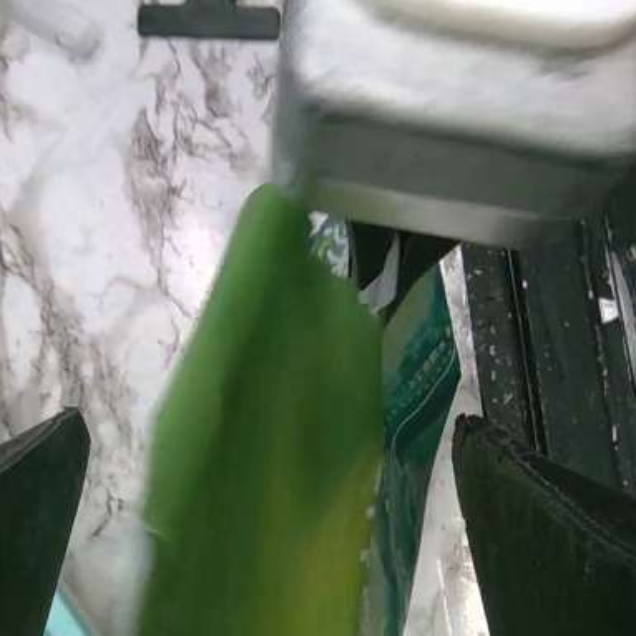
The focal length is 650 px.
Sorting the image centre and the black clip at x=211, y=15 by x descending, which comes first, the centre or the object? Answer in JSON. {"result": "the centre"}
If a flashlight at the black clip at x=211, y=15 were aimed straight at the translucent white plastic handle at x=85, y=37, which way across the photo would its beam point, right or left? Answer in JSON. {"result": "left"}
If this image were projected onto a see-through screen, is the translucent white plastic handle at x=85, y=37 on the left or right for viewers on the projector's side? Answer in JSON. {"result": "left"}
